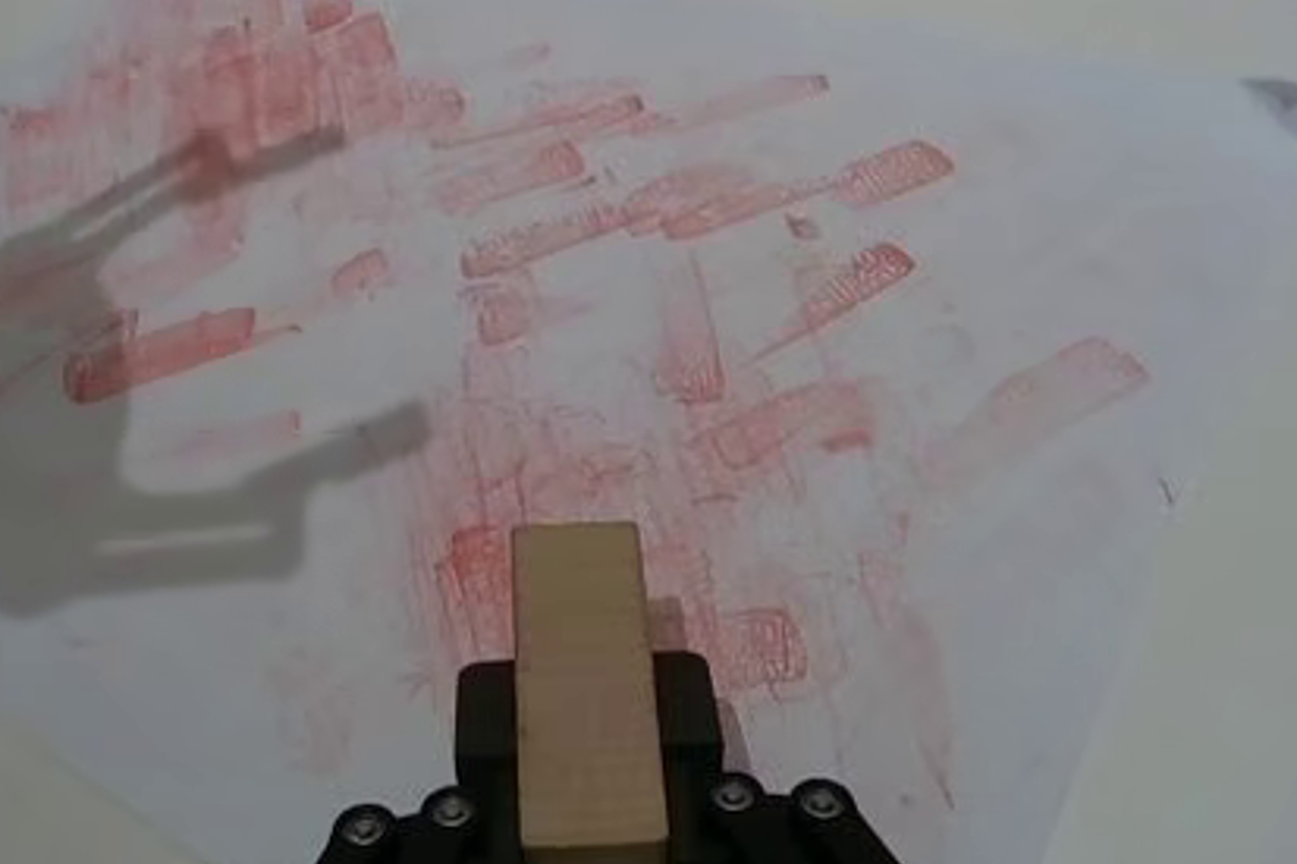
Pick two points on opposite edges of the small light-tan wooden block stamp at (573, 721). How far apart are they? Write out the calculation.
Physical span ~ 1.7 cm
Endpoints: (518, 725), (656, 716)
Apparent span = sqrt((656 - 518)**2 + (725 - 716)**2) = 138 px
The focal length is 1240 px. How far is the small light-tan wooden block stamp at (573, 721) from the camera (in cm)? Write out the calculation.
Distance from the camera = focal length * physical span / apparent span = 1240 * 1.7 / 138 = 15.3 cm
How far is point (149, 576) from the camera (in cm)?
21.8
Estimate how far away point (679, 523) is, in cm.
19.4
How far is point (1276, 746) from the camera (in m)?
0.156
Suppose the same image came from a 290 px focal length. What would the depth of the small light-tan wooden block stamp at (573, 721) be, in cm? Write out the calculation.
Distance from the camera = focal length * physical span / apparent span = 290 * 1.7 / 138 = 3.6 cm
